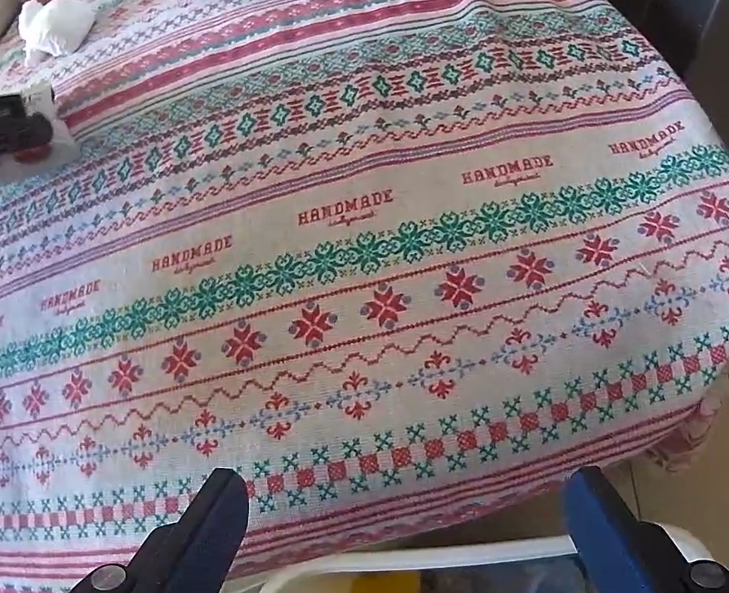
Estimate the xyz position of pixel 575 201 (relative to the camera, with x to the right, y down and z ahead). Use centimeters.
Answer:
(8.6, -4.1, 19.3)

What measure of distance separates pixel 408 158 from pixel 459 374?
0.322 feet

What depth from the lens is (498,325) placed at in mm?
176

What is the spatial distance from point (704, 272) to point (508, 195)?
85 mm

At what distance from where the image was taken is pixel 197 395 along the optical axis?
7.30 inches

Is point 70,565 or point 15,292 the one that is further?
point 15,292

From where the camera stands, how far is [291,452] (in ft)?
0.55

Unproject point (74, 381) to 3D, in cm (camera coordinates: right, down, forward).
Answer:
(-13.2, 3.5, 19.8)

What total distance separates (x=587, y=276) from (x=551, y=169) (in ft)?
0.17

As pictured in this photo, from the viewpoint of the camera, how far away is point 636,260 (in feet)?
0.56

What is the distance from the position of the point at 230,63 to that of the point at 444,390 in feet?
0.73

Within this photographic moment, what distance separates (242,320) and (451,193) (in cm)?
9.9

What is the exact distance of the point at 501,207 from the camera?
0.643ft

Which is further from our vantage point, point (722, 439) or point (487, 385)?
point (722, 439)

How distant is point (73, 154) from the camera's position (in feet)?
0.85

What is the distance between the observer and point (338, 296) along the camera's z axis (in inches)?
7.54

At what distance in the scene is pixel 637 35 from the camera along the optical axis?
227 mm

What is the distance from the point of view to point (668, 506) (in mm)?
399

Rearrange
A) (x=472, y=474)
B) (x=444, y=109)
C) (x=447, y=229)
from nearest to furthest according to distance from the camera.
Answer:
(x=472, y=474), (x=447, y=229), (x=444, y=109)

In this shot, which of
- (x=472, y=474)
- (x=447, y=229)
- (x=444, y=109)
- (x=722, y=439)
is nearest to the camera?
(x=472, y=474)

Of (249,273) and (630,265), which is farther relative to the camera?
(249,273)

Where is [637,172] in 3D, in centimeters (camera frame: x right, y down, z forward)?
(11.8, -5.7, 19.3)

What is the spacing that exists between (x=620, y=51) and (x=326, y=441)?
0.25 meters
